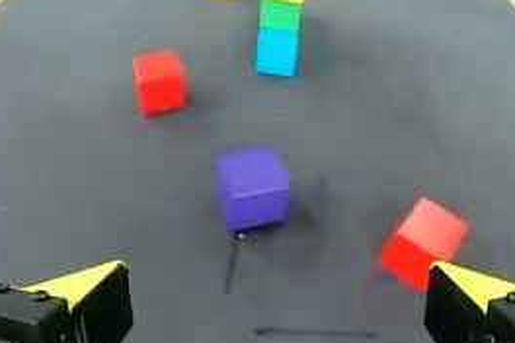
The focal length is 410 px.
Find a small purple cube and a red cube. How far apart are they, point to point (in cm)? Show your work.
Small purple cube: pixel (252, 178), depth: about 20.0 cm
Red cube: pixel (430, 234), depth: about 18.3 cm
Gap in the image plane: about 8.8 cm
Depth gap = 20.0 - 18.3 = 1.7 cm
Distance = sqrt(gap in the image plane^2 + depth gap^2) = sqrt(8.8^2 + 1.7^2) = 9.0 cm
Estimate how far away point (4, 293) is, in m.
0.066
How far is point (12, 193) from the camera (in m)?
0.202
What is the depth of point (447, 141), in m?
0.282
